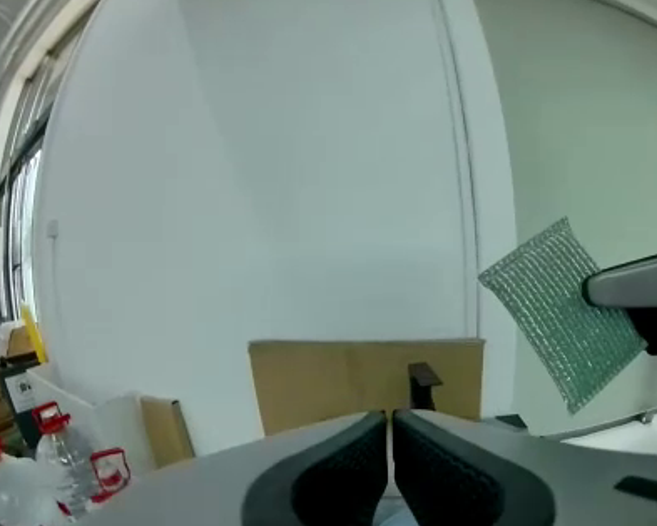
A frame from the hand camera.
depth of the scrubber at (560,313): 13.4 centimetres.
3D distance between the scrubber at (560,313) and the point at (186,346): 86.3 centimetres.
the point at (328,112) z-depth: 63.2 centimetres.
depth of the point at (174,334): 72.7 centimetres.
